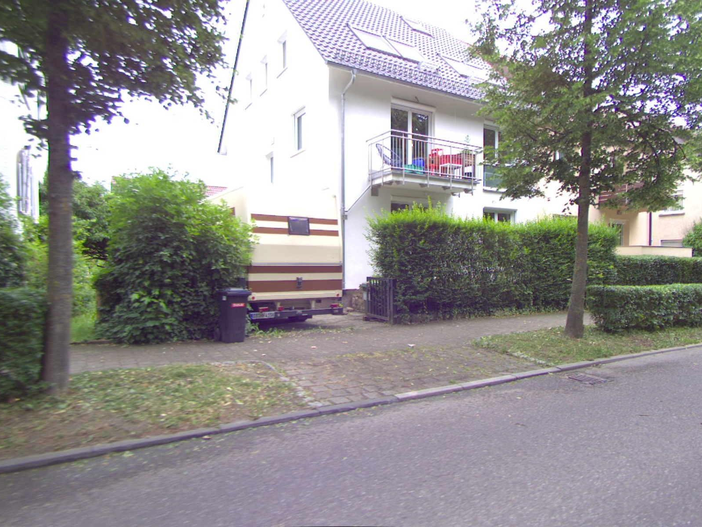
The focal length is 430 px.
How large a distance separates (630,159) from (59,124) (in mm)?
8985

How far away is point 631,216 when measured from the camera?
824 inches

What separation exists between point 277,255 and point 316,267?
0.98 m

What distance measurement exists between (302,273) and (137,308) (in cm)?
331

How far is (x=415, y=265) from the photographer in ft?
34.3

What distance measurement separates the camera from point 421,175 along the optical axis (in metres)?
12.6

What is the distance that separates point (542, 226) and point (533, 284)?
64.9 inches

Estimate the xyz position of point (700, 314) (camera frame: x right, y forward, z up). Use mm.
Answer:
(8692, 10896, -1228)

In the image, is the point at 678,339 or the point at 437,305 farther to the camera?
the point at 437,305

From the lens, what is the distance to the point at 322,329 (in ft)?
29.8

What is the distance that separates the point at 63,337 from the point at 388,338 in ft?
17.5

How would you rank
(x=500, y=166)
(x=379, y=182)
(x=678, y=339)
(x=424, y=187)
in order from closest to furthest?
(x=500, y=166), (x=678, y=339), (x=379, y=182), (x=424, y=187)

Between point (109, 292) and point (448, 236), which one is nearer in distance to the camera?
point (109, 292)

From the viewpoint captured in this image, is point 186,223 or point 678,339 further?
point 678,339

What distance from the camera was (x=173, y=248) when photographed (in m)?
7.63

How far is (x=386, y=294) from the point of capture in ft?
33.1

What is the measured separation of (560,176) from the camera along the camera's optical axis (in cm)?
860

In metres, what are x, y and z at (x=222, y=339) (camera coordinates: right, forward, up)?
(-2.25, 7.52, -1.28)

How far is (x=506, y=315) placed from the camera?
36.9 feet

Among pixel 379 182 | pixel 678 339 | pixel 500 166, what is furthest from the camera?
pixel 379 182

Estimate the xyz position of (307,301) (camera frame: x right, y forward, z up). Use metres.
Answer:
(-0.97, 9.54, -0.80)

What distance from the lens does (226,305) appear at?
7.58 metres

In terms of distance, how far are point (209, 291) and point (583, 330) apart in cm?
701
